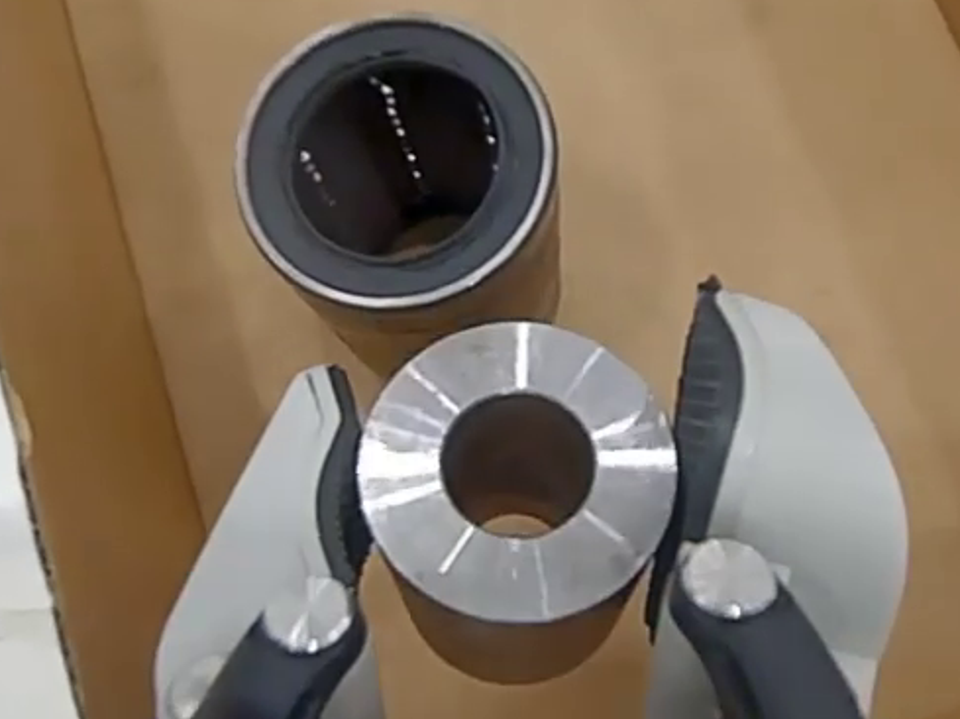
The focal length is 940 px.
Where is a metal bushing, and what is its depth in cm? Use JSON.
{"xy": [395, 154], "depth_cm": 17.5}
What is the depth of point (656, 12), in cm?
22.2
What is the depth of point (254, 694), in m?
0.079
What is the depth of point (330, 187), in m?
0.165
